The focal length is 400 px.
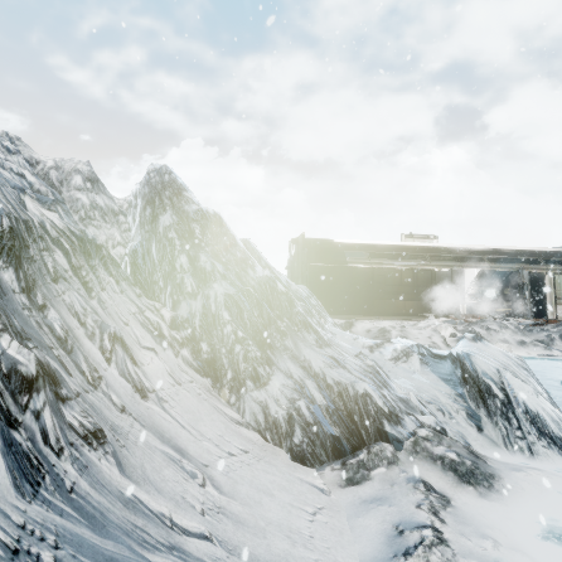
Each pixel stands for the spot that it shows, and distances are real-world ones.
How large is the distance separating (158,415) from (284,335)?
292 cm

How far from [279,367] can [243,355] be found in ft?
1.96

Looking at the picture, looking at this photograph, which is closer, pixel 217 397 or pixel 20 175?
pixel 217 397

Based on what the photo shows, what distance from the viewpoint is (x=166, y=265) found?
26.6 ft

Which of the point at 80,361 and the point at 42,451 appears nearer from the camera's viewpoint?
the point at 42,451

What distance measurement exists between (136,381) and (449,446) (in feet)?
13.9

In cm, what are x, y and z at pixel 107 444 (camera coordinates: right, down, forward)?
(-138, 127, 337)

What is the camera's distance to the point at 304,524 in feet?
13.7

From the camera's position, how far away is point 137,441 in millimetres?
3828

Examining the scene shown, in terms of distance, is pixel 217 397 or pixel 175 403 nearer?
pixel 175 403

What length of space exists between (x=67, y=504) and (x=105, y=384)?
1809 mm

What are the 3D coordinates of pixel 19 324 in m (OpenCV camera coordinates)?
(-2.08, 0.33, 3.24)

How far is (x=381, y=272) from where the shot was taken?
22541 millimetres

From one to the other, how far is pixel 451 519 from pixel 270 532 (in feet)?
6.52

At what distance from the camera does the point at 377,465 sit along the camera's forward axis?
5.35 meters

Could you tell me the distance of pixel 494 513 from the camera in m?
4.88

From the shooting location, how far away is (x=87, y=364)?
4101 mm

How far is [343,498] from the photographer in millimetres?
4936

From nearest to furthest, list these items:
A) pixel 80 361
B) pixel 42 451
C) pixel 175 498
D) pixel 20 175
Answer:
pixel 42 451 → pixel 175 498 → pixel 80 361 → pixel 20 175

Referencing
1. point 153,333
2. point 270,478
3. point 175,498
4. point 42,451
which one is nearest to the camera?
point 42,451

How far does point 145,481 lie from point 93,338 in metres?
1.80

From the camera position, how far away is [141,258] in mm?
8472

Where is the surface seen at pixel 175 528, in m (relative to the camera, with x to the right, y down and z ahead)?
(-0.78, 1.80, 3.21)
